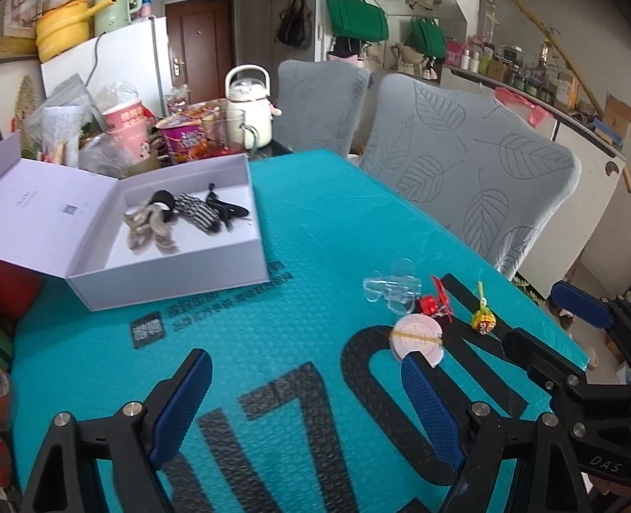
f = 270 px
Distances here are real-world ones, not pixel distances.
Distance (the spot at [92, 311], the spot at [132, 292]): 7.0 centimetres
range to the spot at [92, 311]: 23.4 centimetres
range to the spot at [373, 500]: 13.3 centimetres
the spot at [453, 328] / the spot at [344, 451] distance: 16.1 centimetres
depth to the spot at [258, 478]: 14.4 centimetres
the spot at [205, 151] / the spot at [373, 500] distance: 61.0 centimetres
